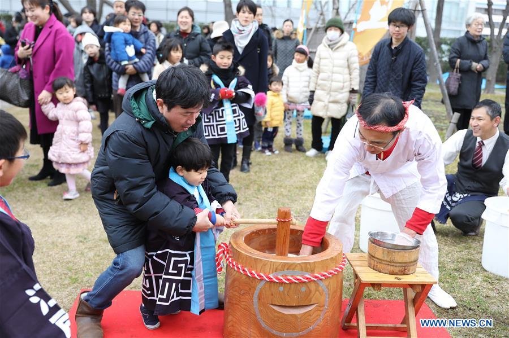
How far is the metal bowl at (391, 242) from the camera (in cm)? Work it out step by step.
Edges: (368, 238), (420, 243)
Actual size ≈ 27.1 cm
Size in the image = √((420 − 368)² + (243 − 238)²) = 52 px
Focal length ≈ 470 px
Distance = focal length × actual size ÷ size in the image = 470 × 27.1 ÷ 52 = 244.9 cm
